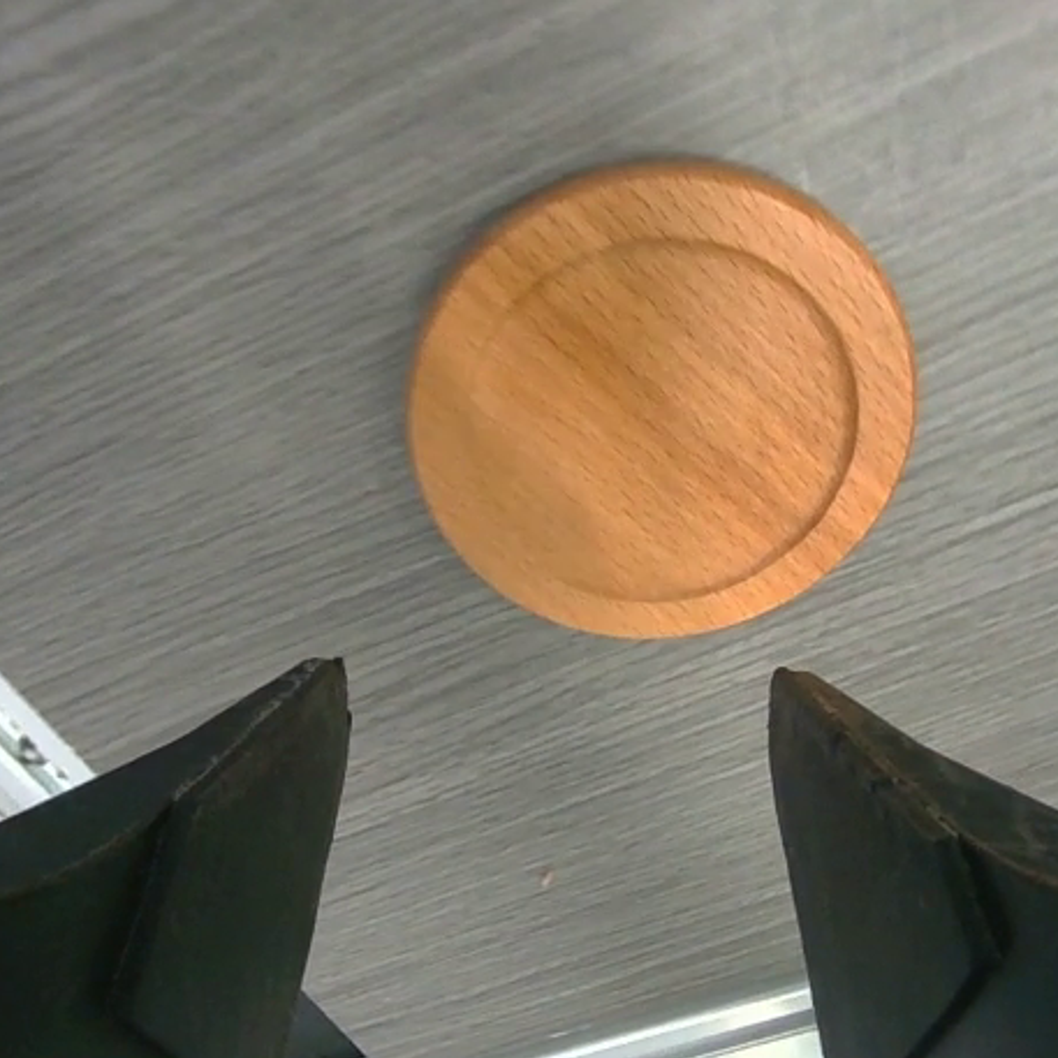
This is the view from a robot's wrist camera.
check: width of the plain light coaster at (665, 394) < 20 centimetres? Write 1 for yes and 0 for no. 1
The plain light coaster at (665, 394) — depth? 6.9 inches
